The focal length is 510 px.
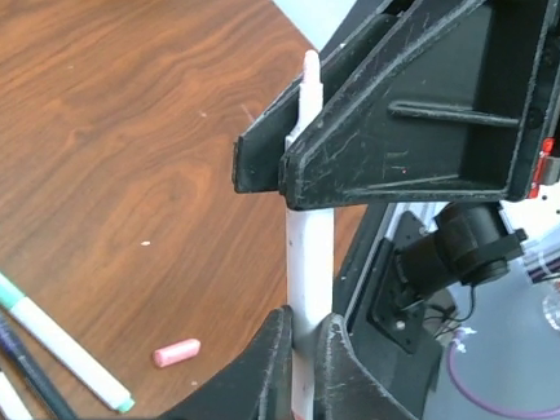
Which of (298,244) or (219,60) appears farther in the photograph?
(219,60)

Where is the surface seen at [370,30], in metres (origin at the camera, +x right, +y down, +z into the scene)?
(0.025, -0.049, 0.138)

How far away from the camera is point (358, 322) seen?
19.50 inches

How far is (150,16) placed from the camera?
1.736 ft

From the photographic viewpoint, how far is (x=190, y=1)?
1.923ft

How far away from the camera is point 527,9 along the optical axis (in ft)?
0.452

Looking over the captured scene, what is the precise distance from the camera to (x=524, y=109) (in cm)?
14.2

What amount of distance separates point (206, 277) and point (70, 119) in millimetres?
160

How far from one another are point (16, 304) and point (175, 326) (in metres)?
0.106

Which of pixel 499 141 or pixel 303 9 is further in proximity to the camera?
pixel 303 9

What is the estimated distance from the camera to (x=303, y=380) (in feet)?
0.414

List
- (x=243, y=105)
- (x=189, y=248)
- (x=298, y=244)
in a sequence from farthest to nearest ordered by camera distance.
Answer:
(x=243, y=105)
(x=189, y=248)
(x=298, y=244)

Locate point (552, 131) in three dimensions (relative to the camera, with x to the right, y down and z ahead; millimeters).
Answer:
(85, -25, 149)

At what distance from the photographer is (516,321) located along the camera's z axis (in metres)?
0.711

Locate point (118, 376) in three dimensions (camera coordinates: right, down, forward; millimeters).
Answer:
(-104, 109, 333)

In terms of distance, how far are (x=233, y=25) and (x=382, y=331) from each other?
0.394 meters

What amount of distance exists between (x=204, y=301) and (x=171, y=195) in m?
0.095

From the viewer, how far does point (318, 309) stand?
11.9 centimetres

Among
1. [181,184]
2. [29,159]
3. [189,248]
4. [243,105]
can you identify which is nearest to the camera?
[29,159]

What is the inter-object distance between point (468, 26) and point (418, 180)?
4.5 cm

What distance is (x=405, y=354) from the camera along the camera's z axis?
1.683ft

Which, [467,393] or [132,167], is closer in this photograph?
[132,167]

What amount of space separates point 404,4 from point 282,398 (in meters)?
0.111
